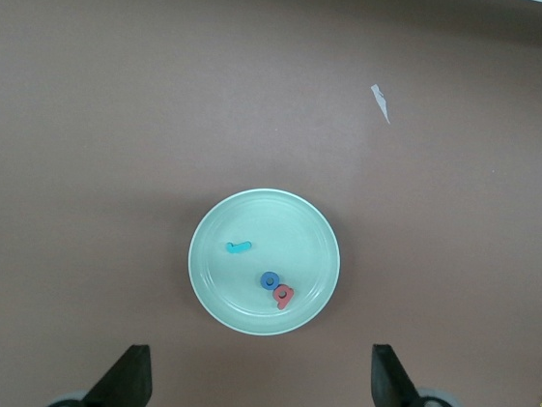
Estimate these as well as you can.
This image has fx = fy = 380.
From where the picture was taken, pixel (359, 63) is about 49 cm away.
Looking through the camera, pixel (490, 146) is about 50 cm away.
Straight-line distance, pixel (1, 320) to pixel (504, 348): 72 cm.
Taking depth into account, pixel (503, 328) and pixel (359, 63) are 43 cm apart.
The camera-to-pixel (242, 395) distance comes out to 54 cm.
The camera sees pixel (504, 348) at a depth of 53 cm.
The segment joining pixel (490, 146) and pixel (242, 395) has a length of 50 cm.
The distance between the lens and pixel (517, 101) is 49 cm.
